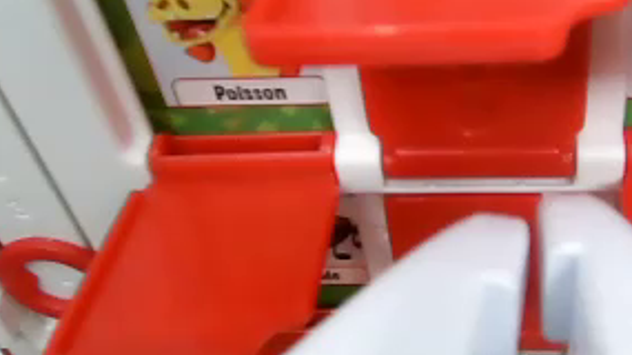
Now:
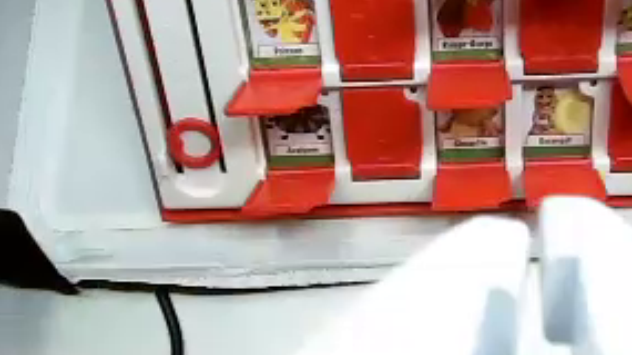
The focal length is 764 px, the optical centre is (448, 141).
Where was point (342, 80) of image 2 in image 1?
[386, 180]
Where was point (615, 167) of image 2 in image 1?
out of view
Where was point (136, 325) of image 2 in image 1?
out of view
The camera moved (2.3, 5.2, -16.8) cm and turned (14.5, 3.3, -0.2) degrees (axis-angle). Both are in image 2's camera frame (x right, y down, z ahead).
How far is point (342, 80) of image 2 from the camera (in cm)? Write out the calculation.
Match in image 1: (386, 180)
Lens distortion: small
Without the rotation = (386, 180) rotated by (-14.5, -3.3, 0.2) degrees = (337, 381)
Disparity in y = 381 - 80 = 301 px
Pixels from centre = 381 - 141 = 240 px
Depth = (focal length * move down - pixels from centre * move ahead) / disparity = (764 * 5.2 - 240 * (-16.8)) / 301 = (3972.8 - (-4032)) / 301 = 8004.8 / 301 = 26.6 cm
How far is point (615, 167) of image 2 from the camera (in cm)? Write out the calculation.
Match in image 1: out of view, so can't triangulate
Estimated depth ~ 28.1 cm
